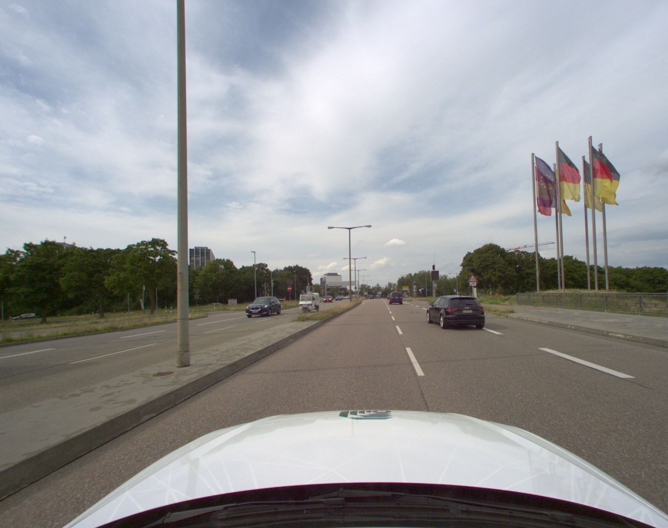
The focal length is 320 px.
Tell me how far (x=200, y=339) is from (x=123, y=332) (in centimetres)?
987

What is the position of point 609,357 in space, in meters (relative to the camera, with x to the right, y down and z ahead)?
(6.38, 2.12, 6.62)

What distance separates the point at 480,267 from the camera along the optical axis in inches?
2551

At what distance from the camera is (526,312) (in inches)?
731

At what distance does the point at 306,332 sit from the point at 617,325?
1167cm

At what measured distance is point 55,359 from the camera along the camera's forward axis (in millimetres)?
9584

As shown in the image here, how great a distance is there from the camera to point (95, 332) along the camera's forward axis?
18.0 meters

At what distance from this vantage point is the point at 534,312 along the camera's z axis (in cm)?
1823

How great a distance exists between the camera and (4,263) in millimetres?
53483

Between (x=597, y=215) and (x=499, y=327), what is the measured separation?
114ft

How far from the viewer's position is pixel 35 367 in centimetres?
844

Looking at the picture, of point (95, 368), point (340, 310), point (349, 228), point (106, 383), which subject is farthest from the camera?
point (349, 228)

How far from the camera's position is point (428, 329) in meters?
12.6

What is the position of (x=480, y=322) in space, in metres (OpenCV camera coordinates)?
(5.67, 2.23, 11.57)

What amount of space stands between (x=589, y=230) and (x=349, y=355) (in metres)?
48.6

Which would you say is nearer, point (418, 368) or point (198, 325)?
point (418, 368)

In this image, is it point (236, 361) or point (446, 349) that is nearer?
point (236, 361)

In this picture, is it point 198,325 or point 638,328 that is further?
point 198,325

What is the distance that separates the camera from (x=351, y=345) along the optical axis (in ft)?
29.4

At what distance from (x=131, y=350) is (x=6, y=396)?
4817 millimetres

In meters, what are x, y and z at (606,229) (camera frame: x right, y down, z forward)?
(34.43, -4.25, 37.40)

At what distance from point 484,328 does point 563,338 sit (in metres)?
2.98

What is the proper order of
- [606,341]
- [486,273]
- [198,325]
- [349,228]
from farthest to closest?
[486,273], [349,228], [198,325], [606,341]
